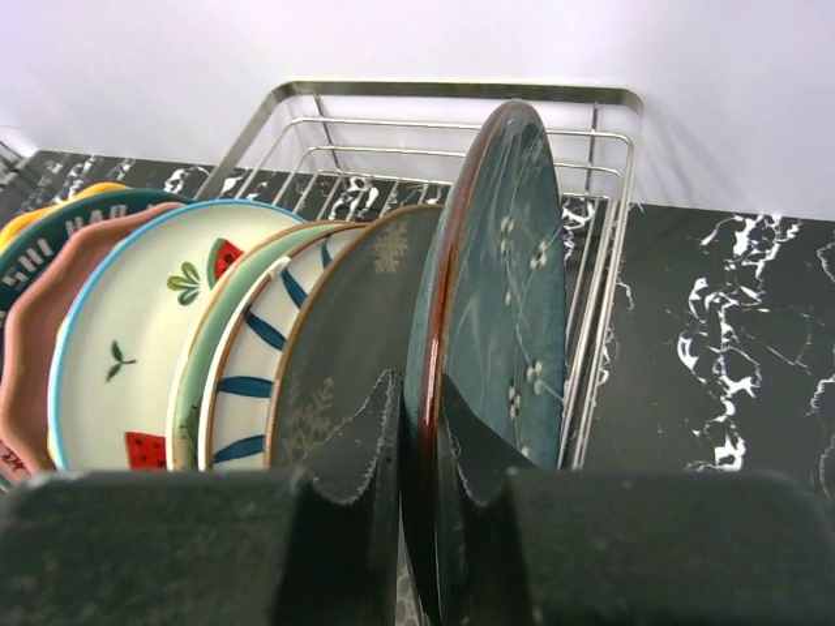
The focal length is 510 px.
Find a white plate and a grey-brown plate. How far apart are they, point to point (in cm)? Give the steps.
White plate: pixel (144, 339), depth ≈ 25.0 cm
Grey-brown plate: pixel (346, 326), depth ≈ 20.3 cm
Offset across the image ≈ 10.7 cm
Depth offset = 25.0 - 20.3 = 4.7 cm
Straight-line distance = √(offset across the image² + depth offset²) = √(10.7² + 4.7²) = 11.7 cm
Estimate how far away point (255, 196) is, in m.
0.55
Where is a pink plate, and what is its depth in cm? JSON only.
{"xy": [33, 352], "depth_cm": 24.2}
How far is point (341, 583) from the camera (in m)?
0.06
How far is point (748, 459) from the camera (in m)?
0.32
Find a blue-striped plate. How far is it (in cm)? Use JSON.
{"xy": [261, 378], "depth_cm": 21.7}
